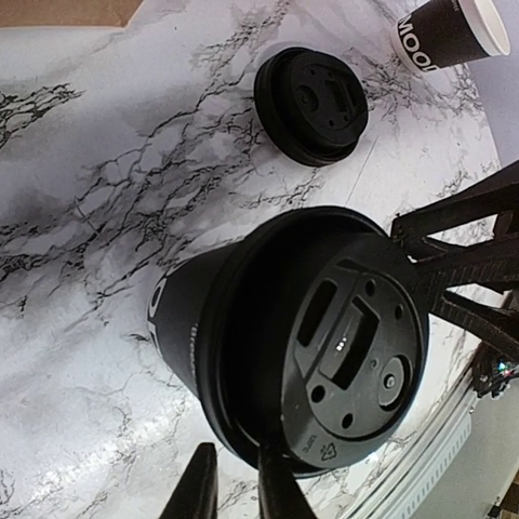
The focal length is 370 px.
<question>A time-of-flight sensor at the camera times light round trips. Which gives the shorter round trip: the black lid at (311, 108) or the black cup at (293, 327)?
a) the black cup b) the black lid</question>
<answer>a) the black cup</answer>
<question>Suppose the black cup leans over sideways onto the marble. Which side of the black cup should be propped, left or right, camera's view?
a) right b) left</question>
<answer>b) left</answer>
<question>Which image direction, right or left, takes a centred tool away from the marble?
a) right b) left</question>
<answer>a) right</answer>
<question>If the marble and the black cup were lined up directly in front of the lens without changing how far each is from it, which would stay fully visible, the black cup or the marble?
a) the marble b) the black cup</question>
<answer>b) the black cup</answer>
